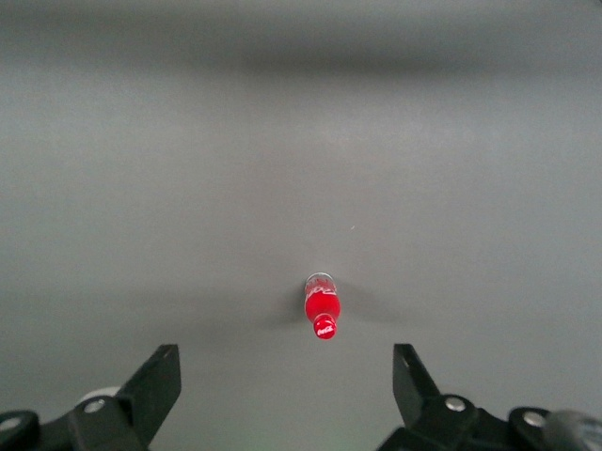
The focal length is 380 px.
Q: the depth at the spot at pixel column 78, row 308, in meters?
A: 0.65 meters or so.
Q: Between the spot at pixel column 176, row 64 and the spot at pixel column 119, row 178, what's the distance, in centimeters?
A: About 21 centimeters, straight-line.
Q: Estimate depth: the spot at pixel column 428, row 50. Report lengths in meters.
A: Maybe 0.59 meters.
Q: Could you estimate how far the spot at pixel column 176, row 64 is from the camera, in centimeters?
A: It's 59 centimeters away.
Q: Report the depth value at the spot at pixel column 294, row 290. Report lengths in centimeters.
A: 64 centimeters from the camera.
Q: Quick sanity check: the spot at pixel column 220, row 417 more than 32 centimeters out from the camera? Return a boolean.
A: True
